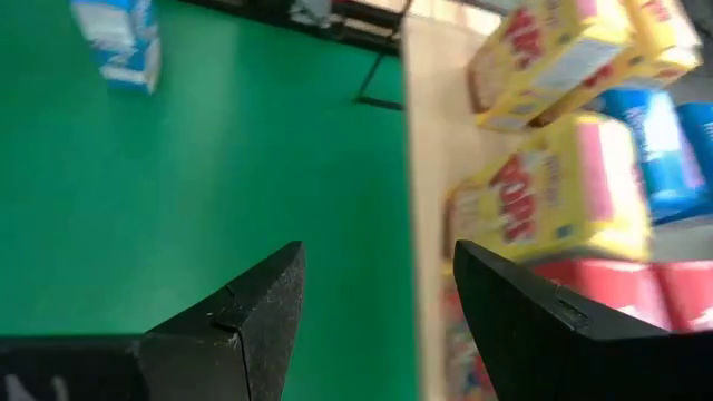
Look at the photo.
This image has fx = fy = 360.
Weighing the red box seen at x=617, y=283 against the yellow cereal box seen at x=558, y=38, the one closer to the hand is the red box.
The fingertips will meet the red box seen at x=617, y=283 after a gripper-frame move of 10.6 cm to the right, 3.5 cm down and 3.9 cm forward.
